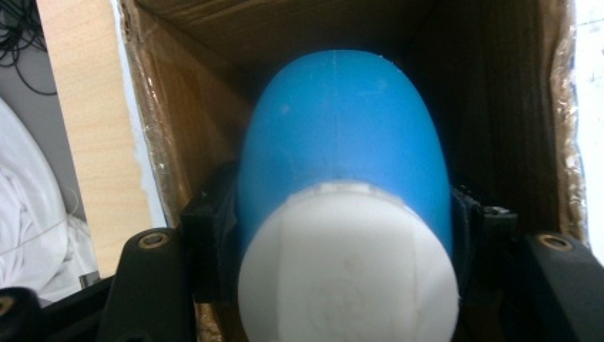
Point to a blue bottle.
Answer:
(342, 136)

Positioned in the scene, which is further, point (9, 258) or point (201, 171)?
point (9, 258)

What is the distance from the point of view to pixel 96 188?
0.30 metres

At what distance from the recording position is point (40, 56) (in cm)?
104.7

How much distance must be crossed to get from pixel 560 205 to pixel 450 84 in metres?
0.07

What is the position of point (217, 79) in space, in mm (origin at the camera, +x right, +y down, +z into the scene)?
(-34, -36, 122)

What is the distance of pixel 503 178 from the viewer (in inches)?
2.88

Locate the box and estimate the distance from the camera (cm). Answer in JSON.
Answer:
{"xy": [500, 107], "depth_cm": 8.5}

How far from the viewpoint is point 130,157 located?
283 mm

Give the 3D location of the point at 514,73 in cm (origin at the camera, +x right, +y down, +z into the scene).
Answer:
(5.3, -2.4, 7.7)

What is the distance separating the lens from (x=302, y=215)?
6.4cm

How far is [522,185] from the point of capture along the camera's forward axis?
0.268ft

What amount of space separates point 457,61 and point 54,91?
133.1 cm

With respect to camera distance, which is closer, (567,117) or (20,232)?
(567,117)

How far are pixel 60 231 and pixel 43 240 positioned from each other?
6.3 cm

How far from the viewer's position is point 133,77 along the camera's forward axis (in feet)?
0.26

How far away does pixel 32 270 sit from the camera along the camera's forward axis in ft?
3.53

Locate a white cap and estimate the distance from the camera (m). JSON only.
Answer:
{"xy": [349, 278], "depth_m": 0.058}

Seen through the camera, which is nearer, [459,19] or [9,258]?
[459,19]

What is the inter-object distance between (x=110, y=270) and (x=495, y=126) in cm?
34.7
